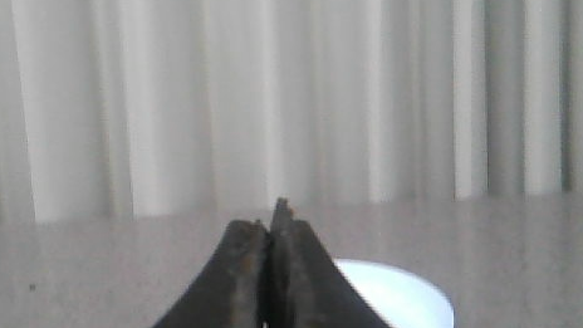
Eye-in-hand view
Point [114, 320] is zero centimetres above the work surface.
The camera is twenty-two centimetres above the work surface.
